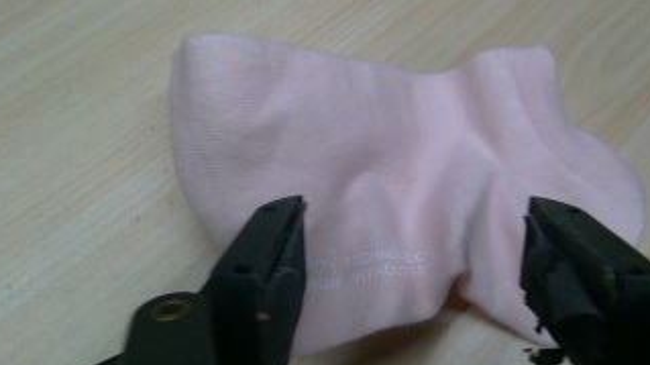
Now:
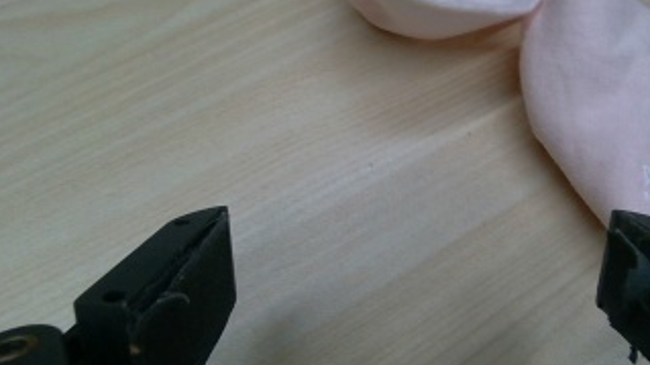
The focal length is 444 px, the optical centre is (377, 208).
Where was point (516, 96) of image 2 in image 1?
hidden
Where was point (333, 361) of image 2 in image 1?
out of view
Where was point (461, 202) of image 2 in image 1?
[127, 311]
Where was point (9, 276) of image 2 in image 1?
out of view
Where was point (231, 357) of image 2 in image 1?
out of view
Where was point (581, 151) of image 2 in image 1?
hidden
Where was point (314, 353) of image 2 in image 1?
out of view
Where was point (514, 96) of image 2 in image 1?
hidden
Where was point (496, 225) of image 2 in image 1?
hidden
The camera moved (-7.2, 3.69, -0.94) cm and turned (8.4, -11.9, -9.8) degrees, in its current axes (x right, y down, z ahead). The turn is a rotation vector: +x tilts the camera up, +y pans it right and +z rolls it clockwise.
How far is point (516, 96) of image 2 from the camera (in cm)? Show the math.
Match in image 1: hidden, so can't triangulate
Estimated depth ≈ 15.2 cm
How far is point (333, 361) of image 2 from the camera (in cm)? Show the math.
Match in image 1: out of view, so can't triangulate
Estimated depth ≈ 11.2 cm
